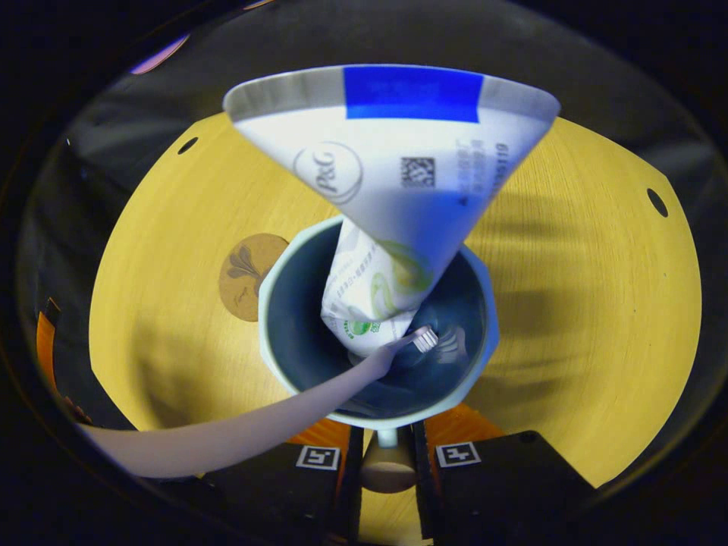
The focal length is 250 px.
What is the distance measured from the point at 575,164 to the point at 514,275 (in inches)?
8.39

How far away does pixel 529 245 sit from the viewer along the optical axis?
18.0cm

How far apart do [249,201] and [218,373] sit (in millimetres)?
218

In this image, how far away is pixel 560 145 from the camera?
7.79 inches

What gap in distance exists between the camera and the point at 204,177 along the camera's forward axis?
0.926ft

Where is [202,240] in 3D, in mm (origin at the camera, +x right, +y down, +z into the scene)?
(-201, -46, 250)

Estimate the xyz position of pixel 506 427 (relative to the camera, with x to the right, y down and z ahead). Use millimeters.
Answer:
(121, 153, 143)

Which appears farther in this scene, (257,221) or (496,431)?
(257,221)

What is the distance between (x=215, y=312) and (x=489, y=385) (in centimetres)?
27.3

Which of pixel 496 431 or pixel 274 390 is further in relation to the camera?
pixel 274 390

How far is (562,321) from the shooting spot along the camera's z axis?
6.13 inches

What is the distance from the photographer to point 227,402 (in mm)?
192

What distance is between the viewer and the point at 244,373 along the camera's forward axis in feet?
0.65

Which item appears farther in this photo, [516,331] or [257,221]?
[257,221]

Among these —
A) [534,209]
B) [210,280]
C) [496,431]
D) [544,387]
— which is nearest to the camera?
[496,431]

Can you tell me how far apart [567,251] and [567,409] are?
176 millimetres

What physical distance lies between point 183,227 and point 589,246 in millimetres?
489

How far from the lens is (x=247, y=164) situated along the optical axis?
0.27m

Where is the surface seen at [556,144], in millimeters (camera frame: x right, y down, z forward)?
(248, -199, 199)

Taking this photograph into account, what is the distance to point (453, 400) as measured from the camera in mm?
72

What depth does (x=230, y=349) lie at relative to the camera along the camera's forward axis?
20.7 cm

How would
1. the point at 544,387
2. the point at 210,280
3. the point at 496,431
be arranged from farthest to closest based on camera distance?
1. the point at 210,280
2. the point at 544,387
3. the point at 496,431

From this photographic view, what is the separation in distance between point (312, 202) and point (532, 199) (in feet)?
0.73
